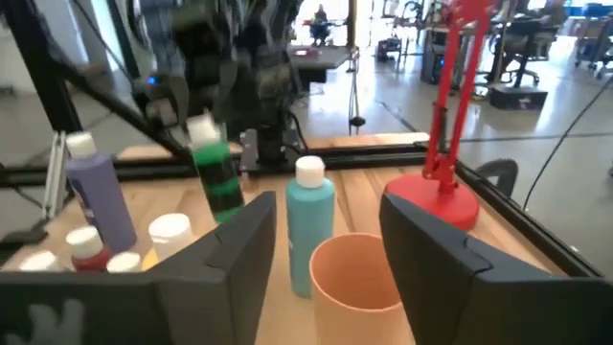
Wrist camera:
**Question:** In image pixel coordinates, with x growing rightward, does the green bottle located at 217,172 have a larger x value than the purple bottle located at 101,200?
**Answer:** yes

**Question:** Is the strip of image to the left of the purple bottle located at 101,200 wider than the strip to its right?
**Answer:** no

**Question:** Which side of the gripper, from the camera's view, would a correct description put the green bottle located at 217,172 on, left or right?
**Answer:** left

